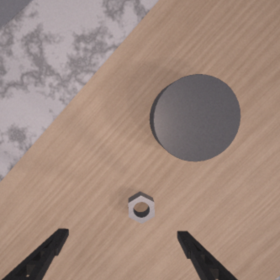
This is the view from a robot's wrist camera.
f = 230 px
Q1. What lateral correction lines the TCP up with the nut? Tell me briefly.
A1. Something like 0.6 inches right.

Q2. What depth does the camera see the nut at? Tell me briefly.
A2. Approximately 7.1 inches.

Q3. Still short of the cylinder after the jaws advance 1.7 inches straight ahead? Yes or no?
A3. No.

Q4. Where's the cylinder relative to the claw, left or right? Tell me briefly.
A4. It's right for the cylinder.

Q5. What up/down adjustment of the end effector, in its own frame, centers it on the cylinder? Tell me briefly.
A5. Go 2.7 inches up.

